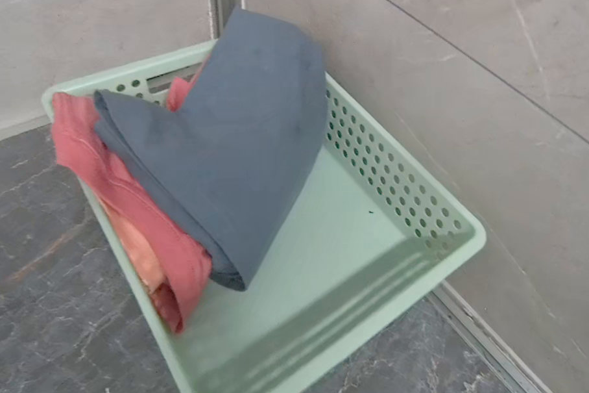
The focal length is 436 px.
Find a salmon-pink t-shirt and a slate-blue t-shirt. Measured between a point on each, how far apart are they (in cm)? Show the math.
Salmon-pink t-shirt: at (138, 207), depth ~ 32.8 cm
Slate-blue t-shirt: at (225, 147), depth ~ 34.8 cm
Difference across the image ~ 7.4 cm
Depth difference = 34.8 - 32.8 = 2.0 cm
Distance = sqrt(difference across the image**2 + depth difference**2) = sqrt(7.4**2 + 2.0**2) = 7.7 cm
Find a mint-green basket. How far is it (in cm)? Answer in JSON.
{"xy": [472, 238], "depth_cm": 35.5}
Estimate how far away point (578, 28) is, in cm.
27.6
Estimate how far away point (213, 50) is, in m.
0.435
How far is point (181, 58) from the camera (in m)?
0.456
